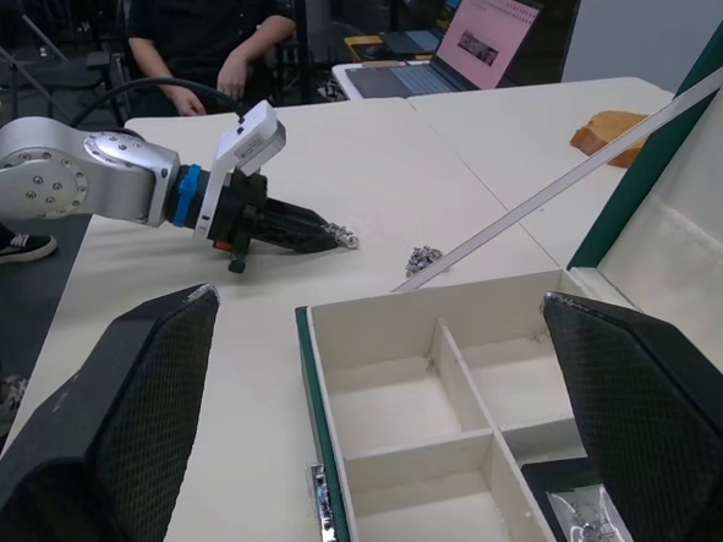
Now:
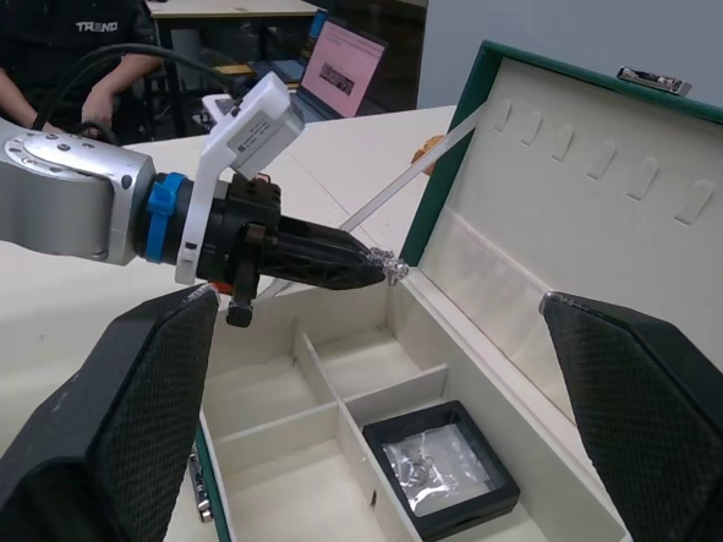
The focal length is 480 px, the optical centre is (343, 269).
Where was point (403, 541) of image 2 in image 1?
out of view
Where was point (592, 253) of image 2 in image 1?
out of view
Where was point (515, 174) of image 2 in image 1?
out of view
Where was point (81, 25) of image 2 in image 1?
out of view
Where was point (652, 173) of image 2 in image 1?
out of view
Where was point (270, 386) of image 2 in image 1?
[404, 391]
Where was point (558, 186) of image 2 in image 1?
out of view
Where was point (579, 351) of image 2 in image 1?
on the gripper
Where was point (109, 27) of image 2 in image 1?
out of view
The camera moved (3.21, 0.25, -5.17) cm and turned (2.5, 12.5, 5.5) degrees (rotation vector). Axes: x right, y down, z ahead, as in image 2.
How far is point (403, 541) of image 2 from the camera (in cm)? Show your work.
Same point in image 1: out of view, so can't triangulate
Depth by eye ≈ 23.6 cm
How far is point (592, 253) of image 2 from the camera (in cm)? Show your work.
Same point in image 1: out of view, so can't triangulate
Depth by eye ≈ 25.0 cm
